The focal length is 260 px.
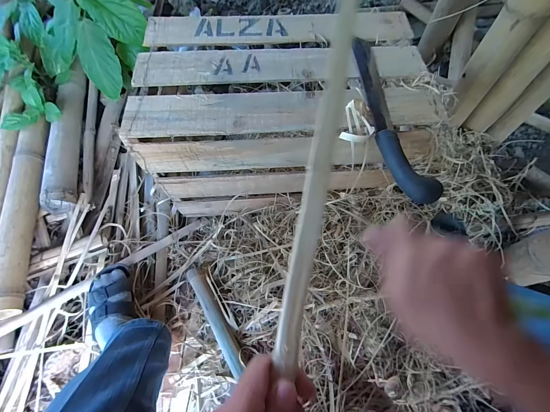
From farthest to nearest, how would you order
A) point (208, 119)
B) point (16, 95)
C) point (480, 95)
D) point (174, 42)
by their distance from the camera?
point (16, 95), point (480, 95), point (174, 42), point (208, 119)

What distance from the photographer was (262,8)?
1204 mm

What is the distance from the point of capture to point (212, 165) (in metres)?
0.541

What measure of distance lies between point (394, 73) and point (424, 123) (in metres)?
0.125

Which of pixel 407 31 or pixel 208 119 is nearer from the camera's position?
pixel 208 119

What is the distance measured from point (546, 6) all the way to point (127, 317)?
3.602 feet

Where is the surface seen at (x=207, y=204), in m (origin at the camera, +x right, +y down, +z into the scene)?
(-0.183, -0.003, 0.710)

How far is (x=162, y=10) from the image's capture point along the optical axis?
1.170m

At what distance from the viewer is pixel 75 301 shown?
28.25 inches

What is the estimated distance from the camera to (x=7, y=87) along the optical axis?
0.809 meters

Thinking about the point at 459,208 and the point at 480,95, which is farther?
the point at 480,95

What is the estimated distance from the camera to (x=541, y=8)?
514 mm

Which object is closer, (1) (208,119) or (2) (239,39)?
(1) (208,119)

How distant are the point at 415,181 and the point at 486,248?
0.437 meters

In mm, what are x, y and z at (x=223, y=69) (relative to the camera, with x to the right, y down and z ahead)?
(-102, -273, 522)

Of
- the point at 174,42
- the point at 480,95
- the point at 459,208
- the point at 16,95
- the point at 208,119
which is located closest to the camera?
the point at 208,119

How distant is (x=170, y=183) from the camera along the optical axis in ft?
1.977

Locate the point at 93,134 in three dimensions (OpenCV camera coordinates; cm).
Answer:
(-58.9, -23.3, 84.3)

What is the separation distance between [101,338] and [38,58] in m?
0.935

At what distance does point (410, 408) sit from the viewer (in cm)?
58.7

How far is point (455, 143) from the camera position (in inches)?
29.25

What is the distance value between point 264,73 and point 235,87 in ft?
1.770
